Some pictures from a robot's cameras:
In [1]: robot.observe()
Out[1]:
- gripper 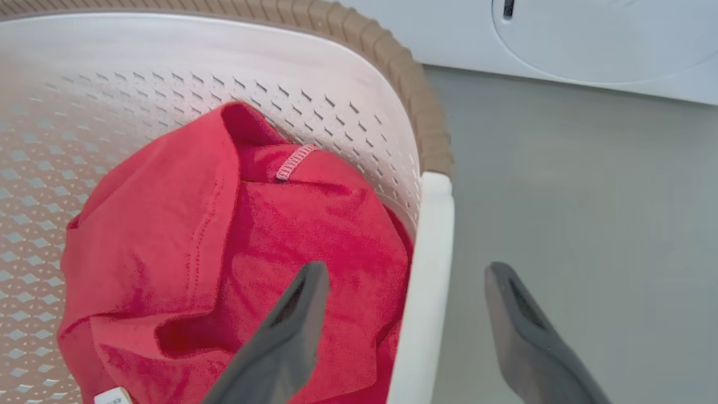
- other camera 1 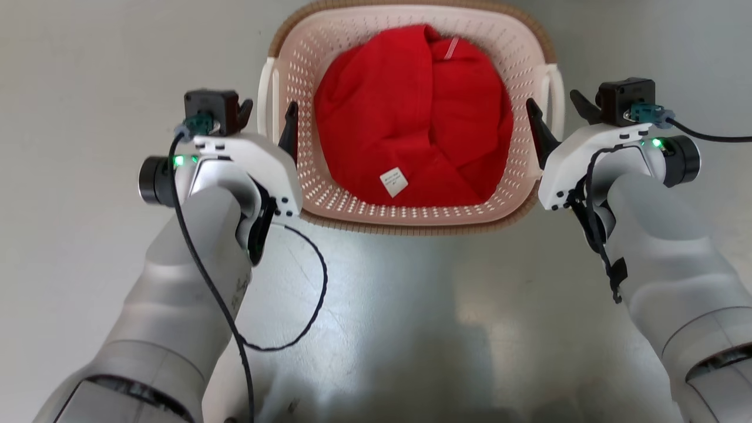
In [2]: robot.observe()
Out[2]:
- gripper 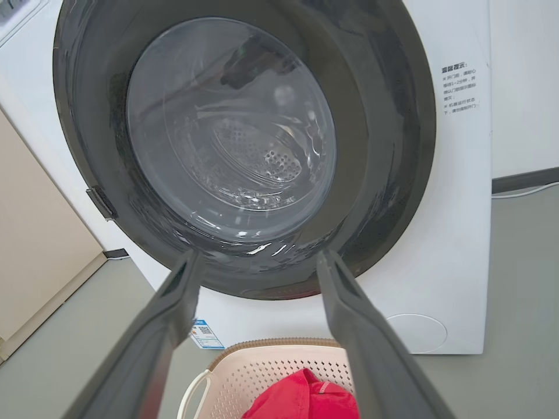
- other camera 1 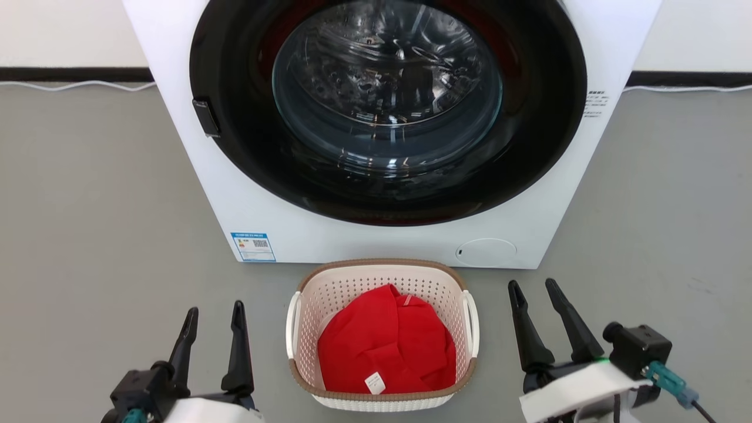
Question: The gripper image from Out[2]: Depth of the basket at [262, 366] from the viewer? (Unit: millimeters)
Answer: 483

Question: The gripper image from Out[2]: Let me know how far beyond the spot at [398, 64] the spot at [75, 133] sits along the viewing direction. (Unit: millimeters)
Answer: 117

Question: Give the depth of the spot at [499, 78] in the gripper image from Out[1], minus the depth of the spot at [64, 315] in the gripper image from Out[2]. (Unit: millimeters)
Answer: -741

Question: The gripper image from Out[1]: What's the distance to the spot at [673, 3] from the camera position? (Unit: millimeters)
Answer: 135

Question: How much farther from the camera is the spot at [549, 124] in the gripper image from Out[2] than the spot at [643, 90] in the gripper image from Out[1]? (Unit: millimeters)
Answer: 465

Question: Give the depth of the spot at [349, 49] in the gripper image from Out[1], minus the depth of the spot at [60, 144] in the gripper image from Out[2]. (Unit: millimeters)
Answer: -279

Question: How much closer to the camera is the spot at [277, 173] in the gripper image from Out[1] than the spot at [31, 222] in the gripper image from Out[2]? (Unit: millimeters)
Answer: 673

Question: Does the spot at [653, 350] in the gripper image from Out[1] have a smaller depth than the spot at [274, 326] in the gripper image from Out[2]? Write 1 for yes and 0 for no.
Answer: 1

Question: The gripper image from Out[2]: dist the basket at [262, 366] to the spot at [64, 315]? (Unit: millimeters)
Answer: 926

